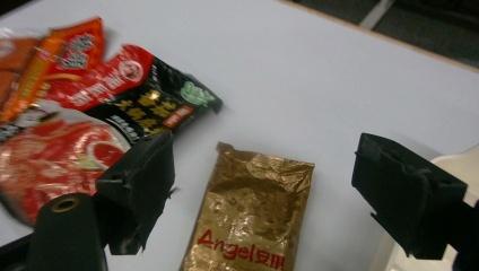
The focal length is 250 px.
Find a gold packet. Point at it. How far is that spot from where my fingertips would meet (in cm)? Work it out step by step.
Where the fingertips would meet: at (258, 154), depth ≈ 11.2 cm
Gold packet: at (245, 237), depth ≈ 18.5 cm
Ahead = object depth - fingertip depth = 18.5 - 11.2 = 7.3 cm
Right of the fingertips ≈ -0.3 cm
Down from the fingertips ≈ 6.9 cm
Total distance = sqrt(ahead^2 + right^2 + down^2) = sqrt(7.3^2 + (-0.3)^2 + 6.9^2) = 10.0 cm
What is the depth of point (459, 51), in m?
1.281
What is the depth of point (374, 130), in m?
0.270
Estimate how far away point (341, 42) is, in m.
0.350
